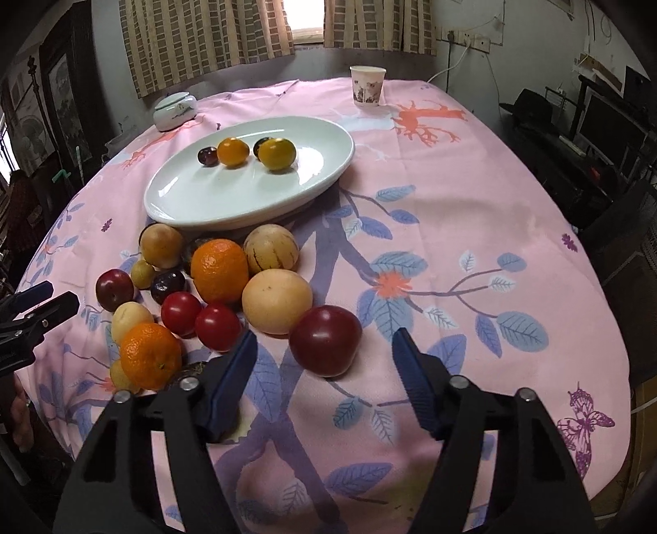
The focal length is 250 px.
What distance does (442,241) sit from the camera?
0.195 meters

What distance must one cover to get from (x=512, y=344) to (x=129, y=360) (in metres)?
0.250

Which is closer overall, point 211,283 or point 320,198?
point 211,283

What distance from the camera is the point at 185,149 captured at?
0.998 ft

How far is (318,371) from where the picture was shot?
0.420ft

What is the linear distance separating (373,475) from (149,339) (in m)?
0.146

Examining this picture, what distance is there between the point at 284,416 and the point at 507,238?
23.2 centimetres

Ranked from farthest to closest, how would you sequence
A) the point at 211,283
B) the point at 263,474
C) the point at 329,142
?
the point at 329,142, the point at 211,283, the point at 263,474

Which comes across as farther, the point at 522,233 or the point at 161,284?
the point at 522,233

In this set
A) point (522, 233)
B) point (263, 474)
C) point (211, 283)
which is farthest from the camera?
point (522, 233)

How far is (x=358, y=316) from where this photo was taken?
0.535ft

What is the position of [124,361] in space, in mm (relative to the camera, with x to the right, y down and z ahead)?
(-128, 59, 115)

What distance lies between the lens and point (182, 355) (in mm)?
151

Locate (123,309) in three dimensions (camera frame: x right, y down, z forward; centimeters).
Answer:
(-14.9, 3.0, 14.1)

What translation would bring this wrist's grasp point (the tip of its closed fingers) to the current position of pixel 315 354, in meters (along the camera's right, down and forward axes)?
(-0.006, 0.008, -0.005)

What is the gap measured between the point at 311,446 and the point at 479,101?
1.436 meters

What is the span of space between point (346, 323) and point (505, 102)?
1.448 metres

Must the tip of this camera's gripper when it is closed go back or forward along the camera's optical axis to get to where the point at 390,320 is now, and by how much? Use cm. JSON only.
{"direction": "forward", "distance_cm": 2.8}

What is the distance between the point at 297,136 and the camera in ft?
1.057

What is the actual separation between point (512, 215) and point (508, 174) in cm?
10.0

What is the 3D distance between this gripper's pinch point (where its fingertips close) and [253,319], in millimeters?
51

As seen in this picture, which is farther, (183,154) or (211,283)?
(183,154)

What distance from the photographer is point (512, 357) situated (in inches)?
4.98

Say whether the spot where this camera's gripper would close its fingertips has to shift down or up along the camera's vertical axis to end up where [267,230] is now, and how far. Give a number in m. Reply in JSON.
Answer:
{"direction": "up", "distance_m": 0.064}

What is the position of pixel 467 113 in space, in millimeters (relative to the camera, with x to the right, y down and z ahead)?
(297, -323, 392)

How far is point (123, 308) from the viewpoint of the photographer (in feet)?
0.465

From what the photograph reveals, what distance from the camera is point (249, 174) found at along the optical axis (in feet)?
0.917
